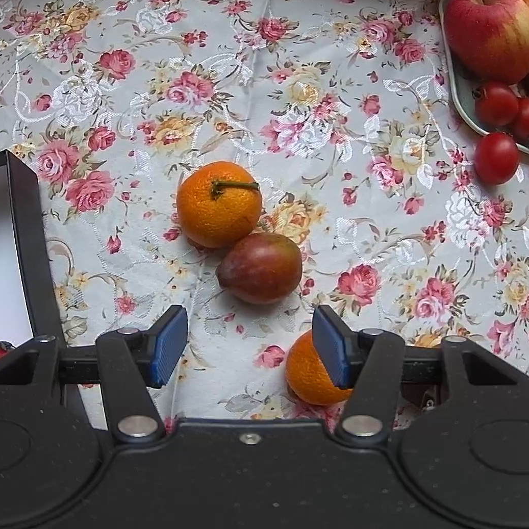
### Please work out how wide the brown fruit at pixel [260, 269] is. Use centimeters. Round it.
Probably around 4 centimeters.

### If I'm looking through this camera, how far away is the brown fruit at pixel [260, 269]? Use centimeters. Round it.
Approximately 17 centimeters.

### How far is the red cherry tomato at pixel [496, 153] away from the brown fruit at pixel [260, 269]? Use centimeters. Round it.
About 17 centimeters.

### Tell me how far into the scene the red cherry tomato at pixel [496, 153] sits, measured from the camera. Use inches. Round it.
8 inches, roughly.

